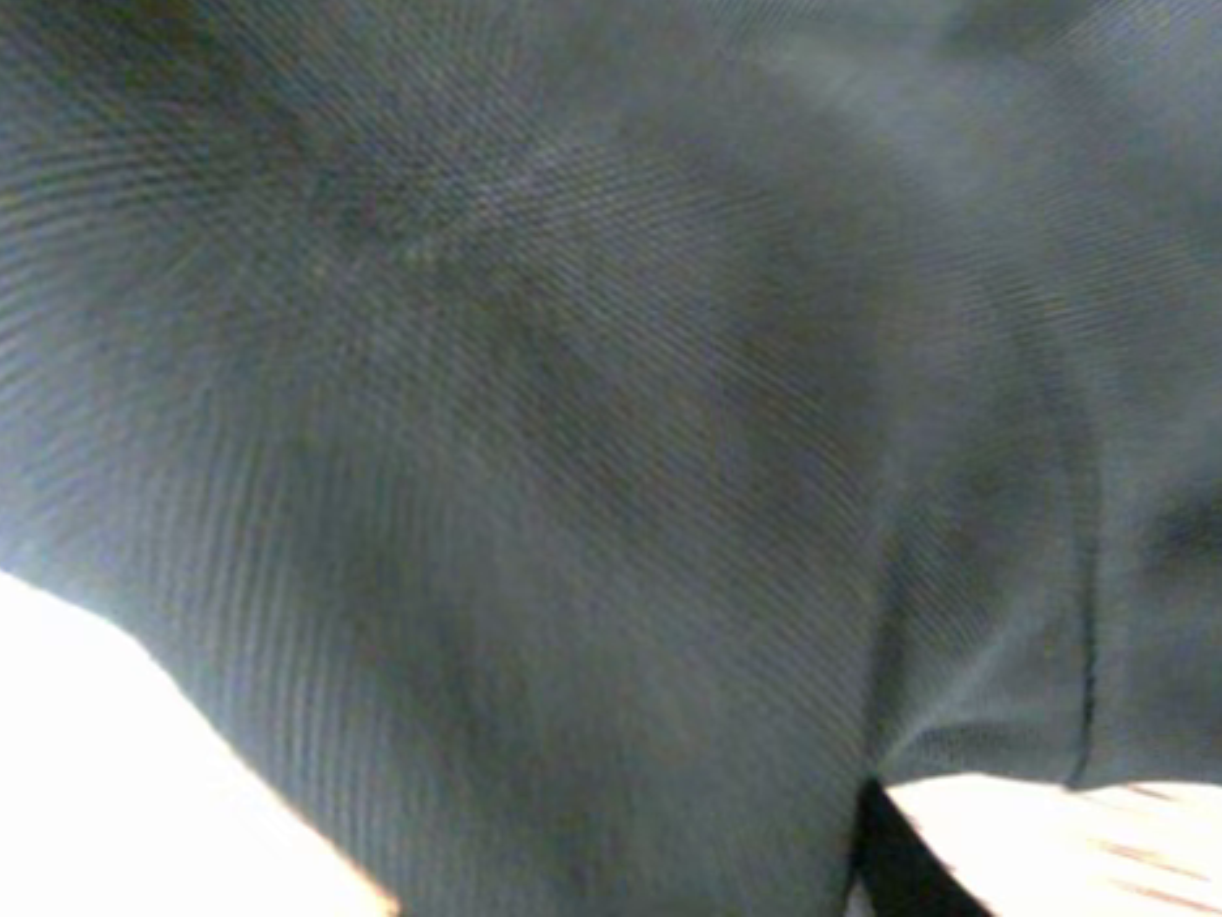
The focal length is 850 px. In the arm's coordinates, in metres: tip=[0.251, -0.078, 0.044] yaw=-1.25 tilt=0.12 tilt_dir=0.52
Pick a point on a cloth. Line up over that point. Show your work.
Cloth: at (706, 395)
Spot straight below the gripper: (702, 748)
Offset right in the image ≈ 0.000 m
Offset up in the image ≈ 0.037 m
Image right, in the arm's axes = (cos(yaw), sin(yaw)) = (cos(-1.25), sin(-1.25)) = (0.315, -0.949)
Image up, in the arm's axes = (-sin(yaw), cos(yaw)) = (0.949, 0.315)
Move = offset right × image right + offset up × image up = 0.000 × (0.315, -0.949) + 0.037 × (0.949, 0.315) = (0.035, 0.012) m
Goal = tip + move = (0.251, -0.078) + (0.035, 0.012) = (0.286, -0.066) m
Length of the move = √(0.035² + 0.012²) = 0.037 m
Lined up before the move (within 0.02 m)? 0.037 ≥ 0.02, so no
